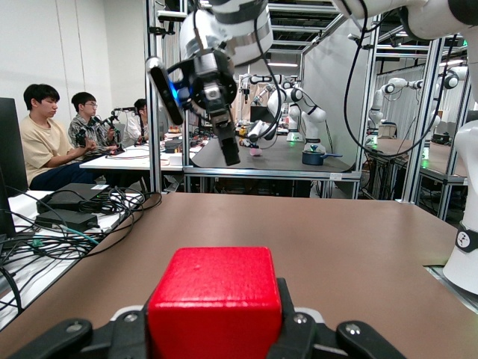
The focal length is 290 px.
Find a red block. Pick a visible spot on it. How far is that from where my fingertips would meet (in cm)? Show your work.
Where the fingertips would meet: pixel (223, 292), depth ≈ 16.4 cm
Red block: pixel (214, 304), depth ≈ 10.1 cm
Ahead = object depth - fingertip depth = 10.1 - 16.4 = -6.3 cm
Right of the fingertips ≈ 0.1 cm
Down from the fingertips ≈ -2.0 cm
Straight-line distance = √(ahead² + right² + down²) = √((-6.3)² + 0.1² + (-2.0)²) = 6.6 cm
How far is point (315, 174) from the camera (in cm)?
192.3
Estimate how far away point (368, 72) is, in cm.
179.6
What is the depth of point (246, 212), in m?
1.170
